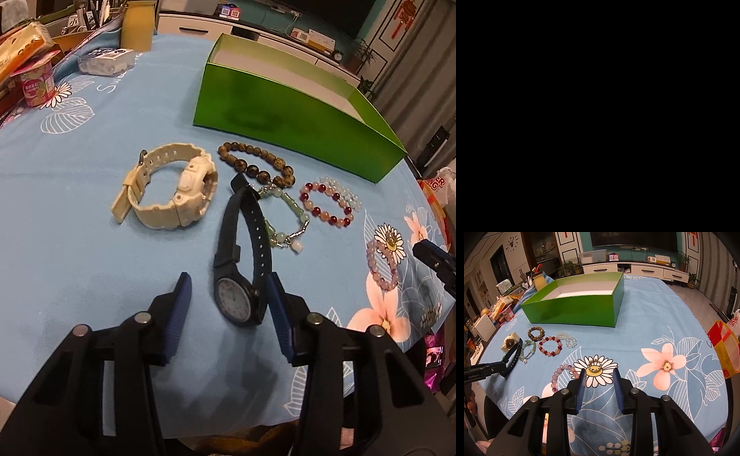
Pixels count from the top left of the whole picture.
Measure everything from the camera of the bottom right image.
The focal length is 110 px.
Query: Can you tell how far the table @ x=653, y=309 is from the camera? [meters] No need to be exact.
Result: 0.25 m
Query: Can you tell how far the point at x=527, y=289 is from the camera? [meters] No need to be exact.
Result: 0.46 m
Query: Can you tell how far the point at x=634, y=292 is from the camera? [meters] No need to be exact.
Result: 0.32 m
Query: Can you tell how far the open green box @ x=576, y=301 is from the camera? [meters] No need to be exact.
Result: 0.19 m
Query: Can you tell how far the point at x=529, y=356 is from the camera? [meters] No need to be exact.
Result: 0.20 m
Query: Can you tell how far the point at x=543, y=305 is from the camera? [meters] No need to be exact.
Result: 0.22 m
